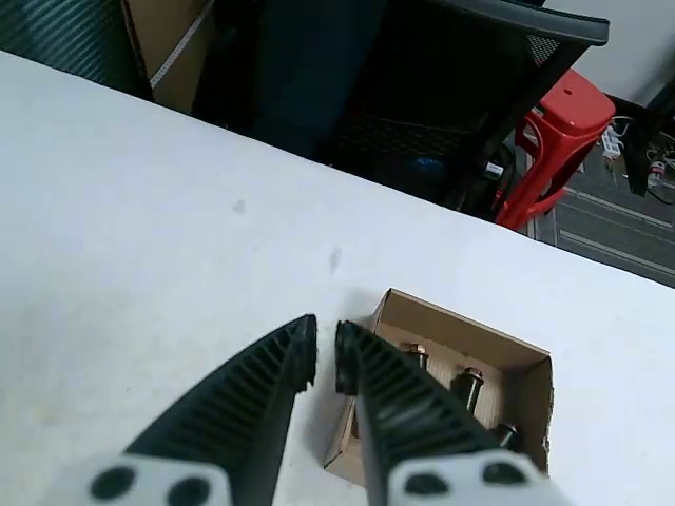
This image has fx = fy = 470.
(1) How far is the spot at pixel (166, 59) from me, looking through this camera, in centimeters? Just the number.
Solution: 117.9
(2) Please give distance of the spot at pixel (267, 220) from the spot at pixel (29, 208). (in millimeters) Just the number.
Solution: 207
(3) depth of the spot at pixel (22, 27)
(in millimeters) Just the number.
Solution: 764
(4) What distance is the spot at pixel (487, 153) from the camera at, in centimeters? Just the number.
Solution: 72.7
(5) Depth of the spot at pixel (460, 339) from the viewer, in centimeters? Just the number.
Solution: 42.0
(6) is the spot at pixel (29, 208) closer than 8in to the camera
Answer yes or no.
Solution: no
